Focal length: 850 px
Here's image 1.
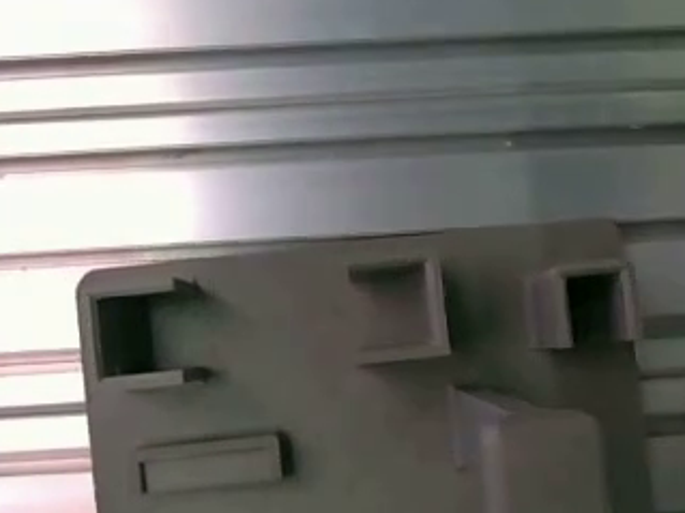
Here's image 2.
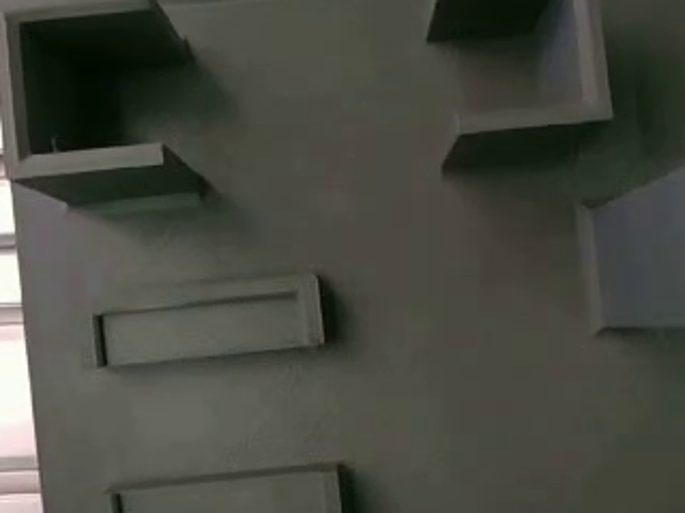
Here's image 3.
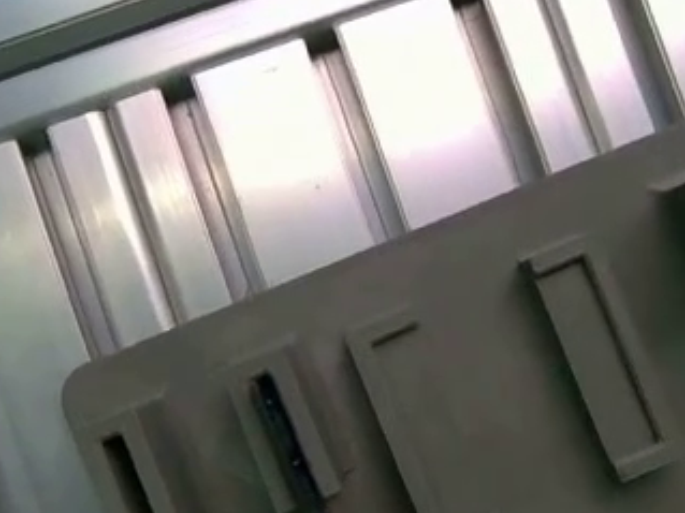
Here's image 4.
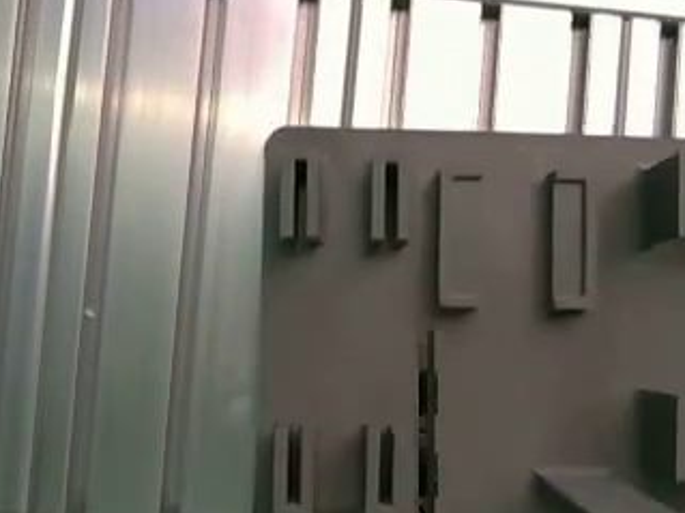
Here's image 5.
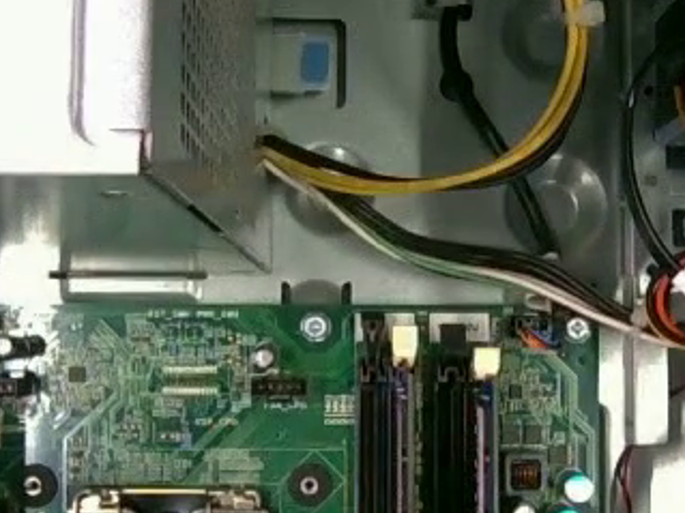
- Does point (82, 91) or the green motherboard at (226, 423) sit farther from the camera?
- the green motherboard at (226, 423)
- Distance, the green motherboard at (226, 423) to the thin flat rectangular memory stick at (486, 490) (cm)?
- 7.3 cm
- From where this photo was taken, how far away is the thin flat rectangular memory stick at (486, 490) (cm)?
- 21.1 cm
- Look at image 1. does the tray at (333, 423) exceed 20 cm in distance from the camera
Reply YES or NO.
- YES
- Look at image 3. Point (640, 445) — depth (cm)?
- 19.8 cm
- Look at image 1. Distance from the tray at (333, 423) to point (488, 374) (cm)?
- 6.3 cm
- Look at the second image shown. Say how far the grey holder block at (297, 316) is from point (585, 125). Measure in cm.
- 7.8 cm
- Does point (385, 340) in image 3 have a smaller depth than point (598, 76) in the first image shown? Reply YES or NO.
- YES
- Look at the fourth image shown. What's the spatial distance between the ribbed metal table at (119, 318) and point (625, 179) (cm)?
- 22.2 cm
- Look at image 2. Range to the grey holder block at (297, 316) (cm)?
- 20.2 cm
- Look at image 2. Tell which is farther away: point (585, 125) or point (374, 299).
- point (374, 299)
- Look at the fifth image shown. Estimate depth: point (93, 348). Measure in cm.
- 23.5 cm
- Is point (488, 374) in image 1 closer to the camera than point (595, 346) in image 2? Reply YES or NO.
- NO
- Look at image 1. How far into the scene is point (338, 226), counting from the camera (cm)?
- 34.2 cm
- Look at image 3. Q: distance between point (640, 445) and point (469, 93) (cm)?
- 9.8 cm
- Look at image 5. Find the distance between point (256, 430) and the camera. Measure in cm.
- 23.3 cm
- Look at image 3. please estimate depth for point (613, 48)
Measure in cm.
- 22.3 cm
